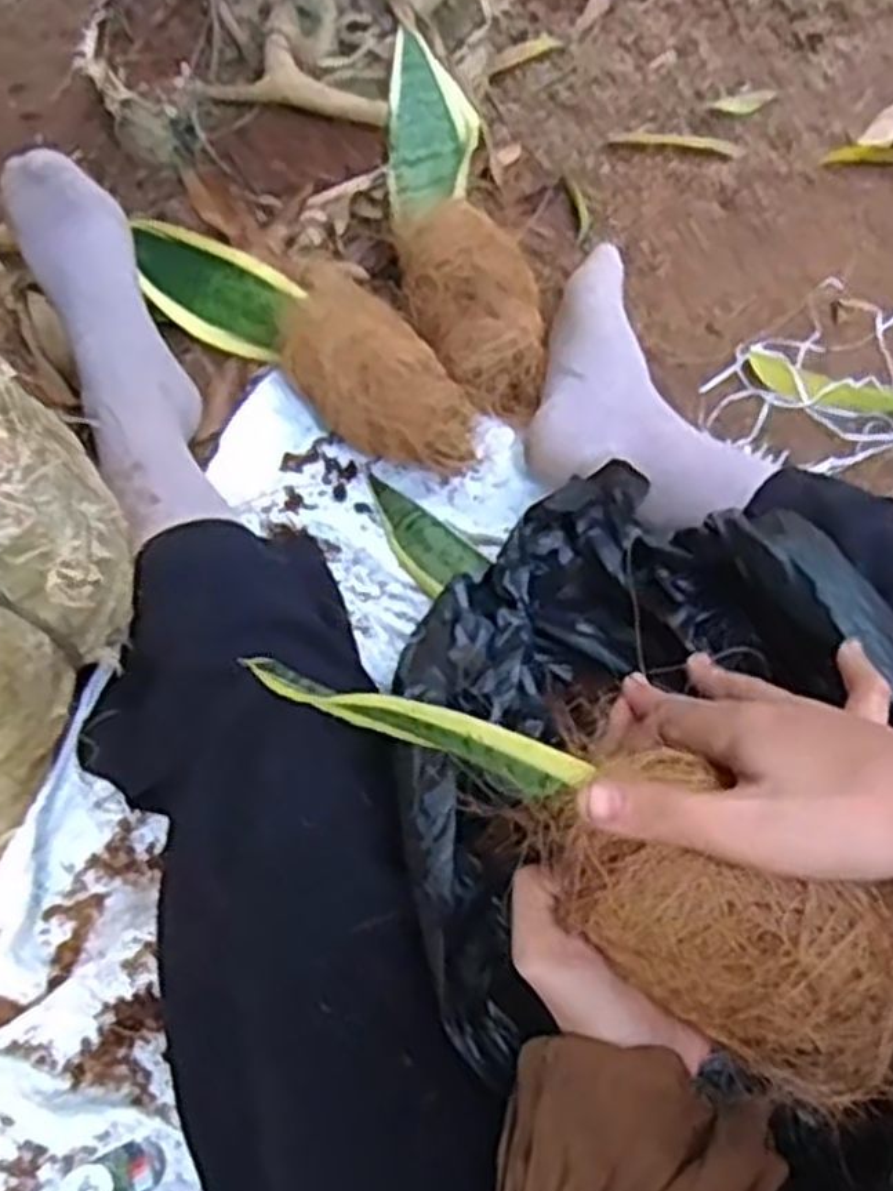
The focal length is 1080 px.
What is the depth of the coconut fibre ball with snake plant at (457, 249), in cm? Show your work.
Edge pixels: (399, 33), (533, 412)
Real span ≈ 31.8 cm
Span in pixels = √((533 - 399)² + (412 - 33)²) = 402 px
Depth = focal length × real span / span in pixels = 1080 × 31.8 / 402 = 85.4 cm
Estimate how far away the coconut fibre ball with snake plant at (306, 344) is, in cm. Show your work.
Edge pixels: (132, 219), (475, 457)
Real span ≈ 31.9 cm
Span in pixels = √((475 - 132)² + (457 - 219)²) = 417 px
Depth = focal length × real span / span in pixels = 1080 × 31.9 / 417 = 82.6 cm
